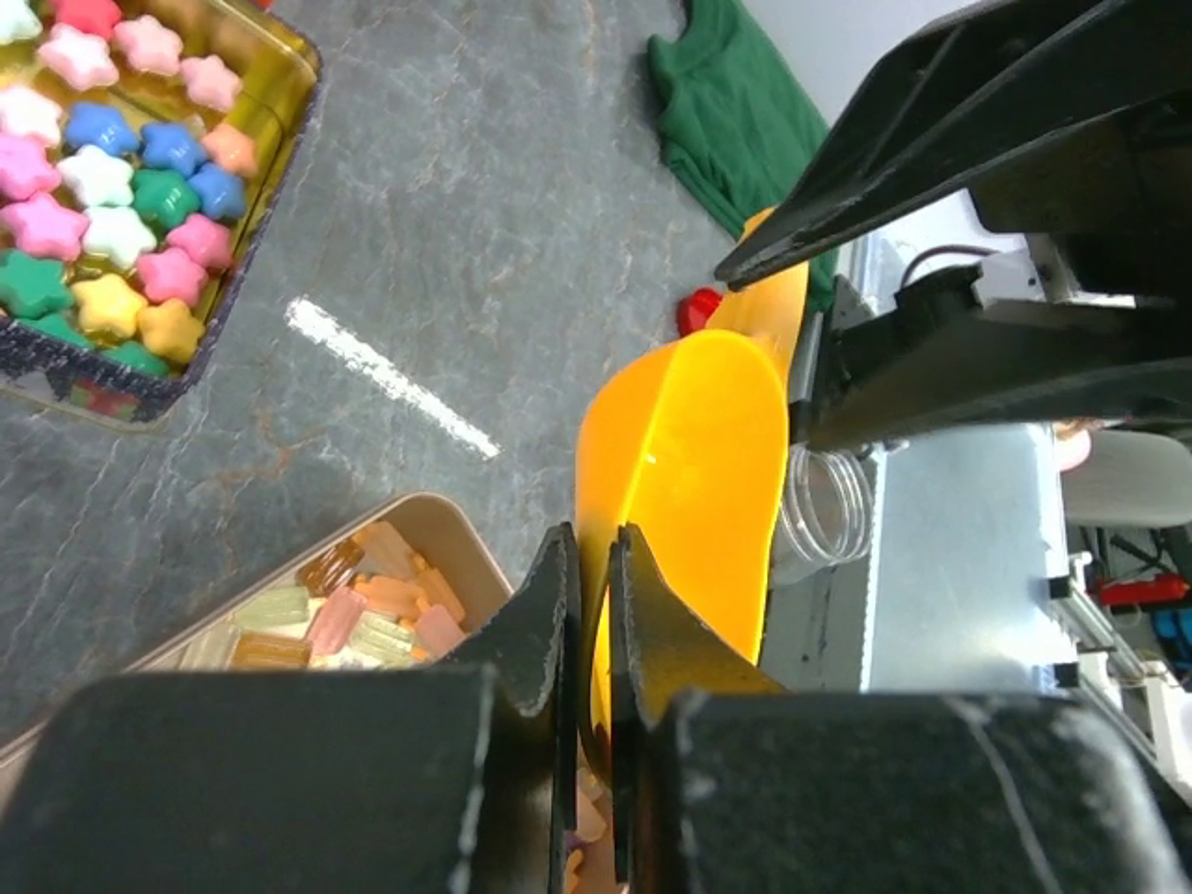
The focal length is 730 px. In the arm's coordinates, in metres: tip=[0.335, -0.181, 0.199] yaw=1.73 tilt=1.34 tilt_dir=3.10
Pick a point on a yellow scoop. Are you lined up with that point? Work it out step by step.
Yellow scoop: at (680, 455)
Where the gripper would land if lowered vertically: (295, 637)
Offset right in the picture ≈ 0.044 m
Offset up in the picture ≈ 0.035 m
Picture right, in the arm's axes = (cos(yaw), sin(yaw)) = (cos(1.73), sin(1.73)) = (-0.159, 0.987)
Picture up, in the arm's axes = (-sin(yaw), cos(yaw)) = (-0.987, -0.159)
Move = offset right × picture right + offset up × picture up = 0.044 × (-0.159, 0.987) + 0.035 × (-0.987, -0.159) = (-0.042, 0.038) m
Goal = tip + move = (0.335, -0.181) + (-0.042, 0.038) = (0.293, -0.143) m
Length of the move = √((-0.042)² + 0.038²) = 0.057 m
Lined up (within 0.02 m)? 0.057 ≥ 0.02, so no
